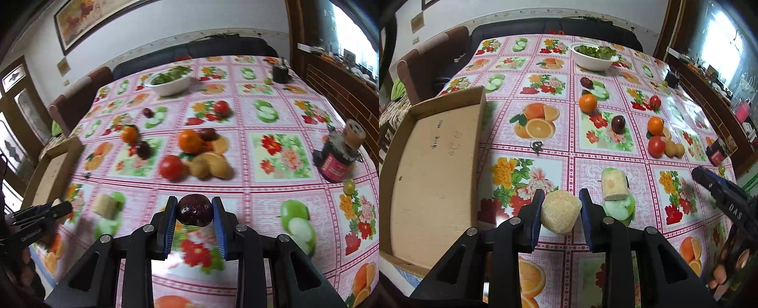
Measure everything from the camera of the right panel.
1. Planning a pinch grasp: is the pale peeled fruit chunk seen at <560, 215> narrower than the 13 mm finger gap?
no
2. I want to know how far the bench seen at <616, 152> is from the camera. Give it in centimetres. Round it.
Depth: 21 cm.
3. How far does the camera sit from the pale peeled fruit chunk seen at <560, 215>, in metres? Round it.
About 0.10 m.
